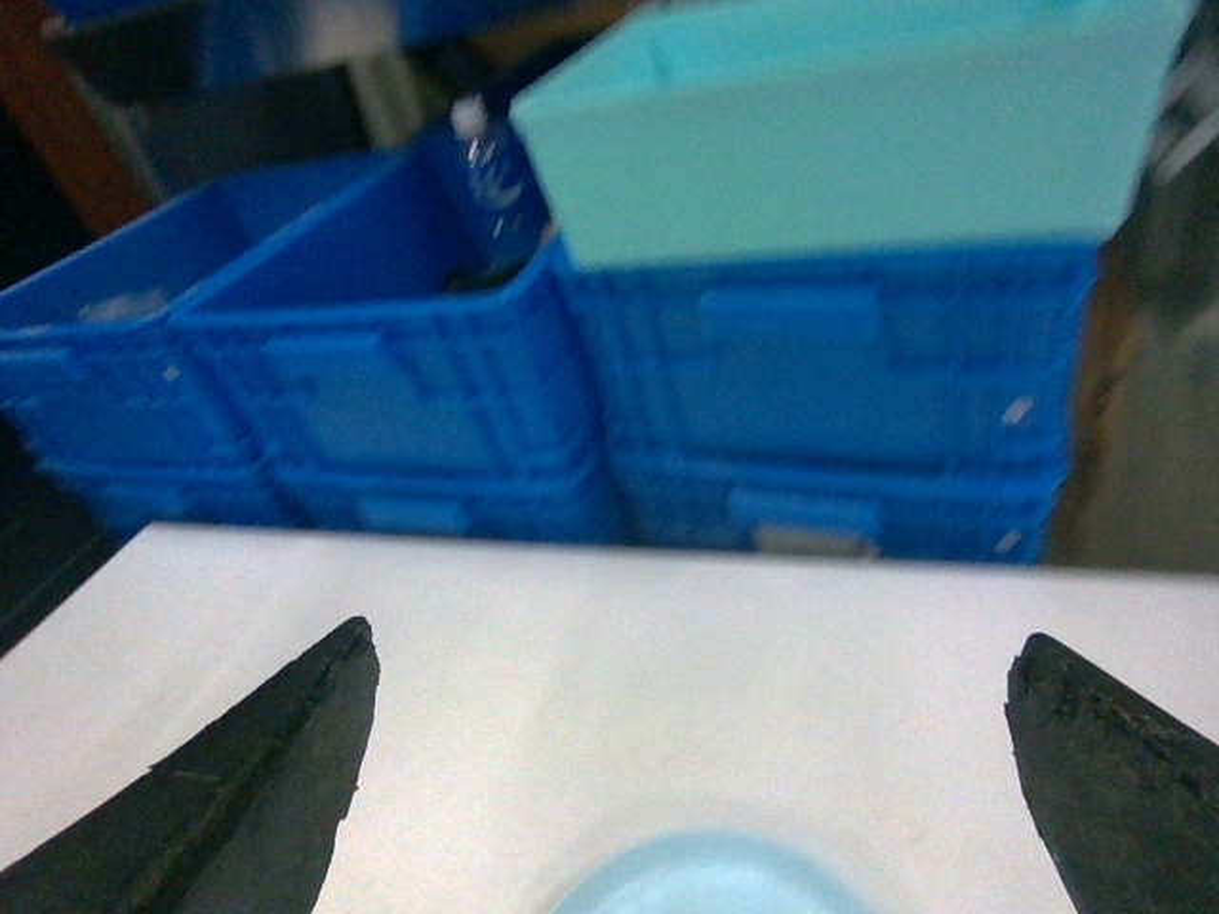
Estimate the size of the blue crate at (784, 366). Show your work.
Real size ≈ 29.8 cm
Endpoints: (597, 373), (1075, 356)
Size in the image = √((1075 − 597)² + (373 − 356)²) = 478 px
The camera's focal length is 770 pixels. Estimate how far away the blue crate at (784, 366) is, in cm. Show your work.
Distance from the camera = focal length × real size ÷ size in the image = 770 × 29.8 ÷ 478 = 48.0 cm
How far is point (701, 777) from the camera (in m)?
0.431
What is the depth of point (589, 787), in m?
0.440
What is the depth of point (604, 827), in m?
0.418
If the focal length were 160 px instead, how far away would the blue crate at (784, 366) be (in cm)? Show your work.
Distance from the camera = focal length × real size ÷ size in the image = 160 × 29.8 ÷ 478 = 10.0 cm
